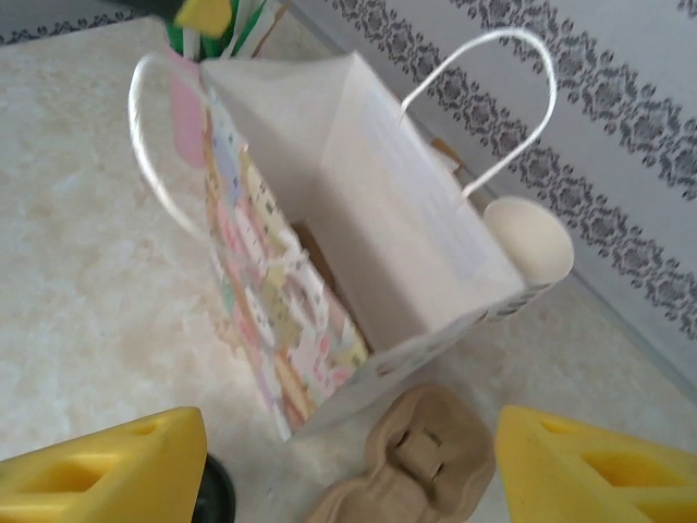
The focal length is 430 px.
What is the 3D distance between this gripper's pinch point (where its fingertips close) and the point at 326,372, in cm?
15.7

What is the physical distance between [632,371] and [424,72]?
0.529 meters

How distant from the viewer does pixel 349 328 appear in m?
0.202

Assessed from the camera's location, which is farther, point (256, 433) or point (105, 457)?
point (256, 433)

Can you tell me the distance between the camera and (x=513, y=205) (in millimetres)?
390

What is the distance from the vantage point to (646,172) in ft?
1.699

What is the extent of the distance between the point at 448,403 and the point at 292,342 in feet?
0.634

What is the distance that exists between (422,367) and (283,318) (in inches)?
10.42

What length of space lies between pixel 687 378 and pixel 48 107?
937 millimetres

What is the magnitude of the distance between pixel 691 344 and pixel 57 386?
76.2cm

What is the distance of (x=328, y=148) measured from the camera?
383mm

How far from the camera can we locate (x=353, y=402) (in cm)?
34.4

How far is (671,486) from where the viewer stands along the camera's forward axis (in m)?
0.062

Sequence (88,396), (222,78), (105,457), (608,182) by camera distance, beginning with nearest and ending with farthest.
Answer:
(105,457) → (222,78) → (88,396) → (608,182)

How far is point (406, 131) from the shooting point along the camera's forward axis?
0.295 m

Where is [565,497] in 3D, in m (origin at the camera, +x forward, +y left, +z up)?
(0.066, -0.034, -0.036)

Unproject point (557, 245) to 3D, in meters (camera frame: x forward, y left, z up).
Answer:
(0.384, -0.188, 0.018)

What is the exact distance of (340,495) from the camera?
1.115 ft

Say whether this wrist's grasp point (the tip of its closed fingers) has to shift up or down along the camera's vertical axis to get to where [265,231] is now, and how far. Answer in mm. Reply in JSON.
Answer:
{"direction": "up", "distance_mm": 56}

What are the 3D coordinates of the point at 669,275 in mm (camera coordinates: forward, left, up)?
(557, -421, -12)

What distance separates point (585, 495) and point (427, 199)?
252 millimetres

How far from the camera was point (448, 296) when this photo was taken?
0.313 m

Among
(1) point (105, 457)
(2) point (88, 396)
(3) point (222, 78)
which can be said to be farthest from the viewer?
(2) point (88, 396)

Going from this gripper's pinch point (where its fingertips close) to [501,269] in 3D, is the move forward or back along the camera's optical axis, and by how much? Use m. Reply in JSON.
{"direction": "forward", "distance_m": 0.164}

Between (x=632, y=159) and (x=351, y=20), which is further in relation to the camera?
(x=351, y=20)

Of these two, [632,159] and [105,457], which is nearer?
[105,457]

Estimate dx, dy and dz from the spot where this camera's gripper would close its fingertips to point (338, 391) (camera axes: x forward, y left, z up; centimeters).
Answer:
(16.0, 0.7, -3.9)
